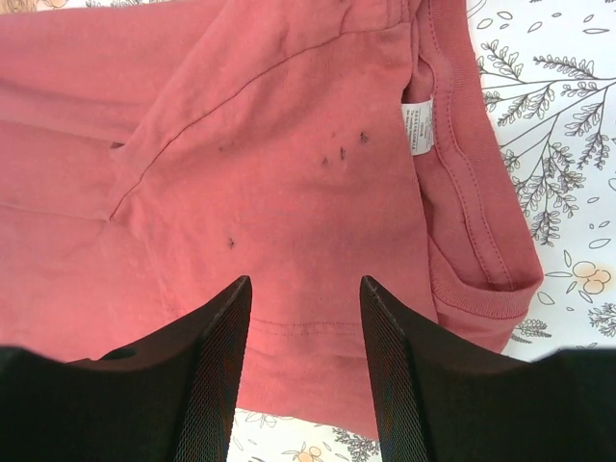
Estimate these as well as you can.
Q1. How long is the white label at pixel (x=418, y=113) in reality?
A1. 2.5 cm

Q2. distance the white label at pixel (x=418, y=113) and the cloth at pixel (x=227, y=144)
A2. 10.4 cm

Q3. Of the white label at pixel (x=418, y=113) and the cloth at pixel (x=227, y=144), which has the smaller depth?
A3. the white label

